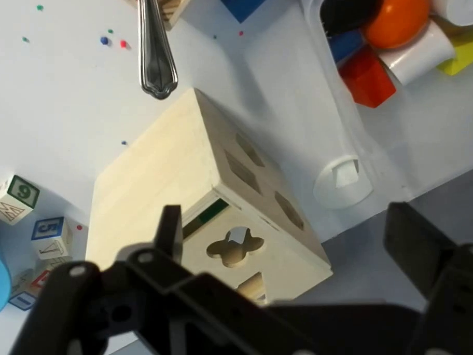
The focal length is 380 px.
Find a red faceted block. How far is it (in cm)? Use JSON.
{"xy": [367, 79], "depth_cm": 32.6}
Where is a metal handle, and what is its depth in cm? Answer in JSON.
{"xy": [157, 58], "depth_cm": 24.3}
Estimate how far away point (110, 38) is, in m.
0.305
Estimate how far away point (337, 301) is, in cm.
44.7
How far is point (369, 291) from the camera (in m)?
0.436
